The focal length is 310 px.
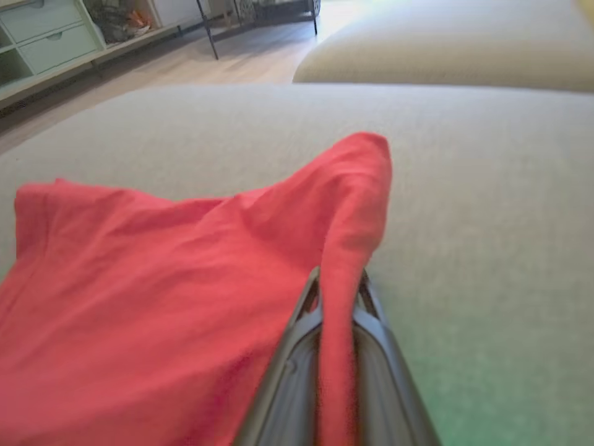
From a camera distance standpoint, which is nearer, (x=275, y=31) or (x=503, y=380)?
(x=503, y=380)

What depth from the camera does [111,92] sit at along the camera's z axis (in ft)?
6.287

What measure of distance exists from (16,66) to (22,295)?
7.323ft

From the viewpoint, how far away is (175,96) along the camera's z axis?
441 mm

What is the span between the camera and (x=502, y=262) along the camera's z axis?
138mm

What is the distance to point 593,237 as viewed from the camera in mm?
136

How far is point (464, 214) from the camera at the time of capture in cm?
16.4

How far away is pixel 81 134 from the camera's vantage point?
15.35 inches

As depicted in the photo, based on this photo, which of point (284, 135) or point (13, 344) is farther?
point (284, 135)

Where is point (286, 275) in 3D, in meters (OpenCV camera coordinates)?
(-0.005, 0.023, 0.132)

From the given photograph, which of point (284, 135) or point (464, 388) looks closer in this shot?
point (464, 388)

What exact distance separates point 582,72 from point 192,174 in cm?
56.1

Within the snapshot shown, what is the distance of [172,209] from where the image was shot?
0.557ft

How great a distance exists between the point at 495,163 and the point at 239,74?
1822mm

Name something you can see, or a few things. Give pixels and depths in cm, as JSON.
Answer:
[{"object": "red cloth", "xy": [184, 272], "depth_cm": 13.9}]

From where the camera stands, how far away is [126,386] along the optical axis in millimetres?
113

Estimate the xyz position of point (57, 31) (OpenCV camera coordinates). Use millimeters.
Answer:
(-1296, -1034, 1826)

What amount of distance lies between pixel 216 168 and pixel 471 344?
21.7 centimetres
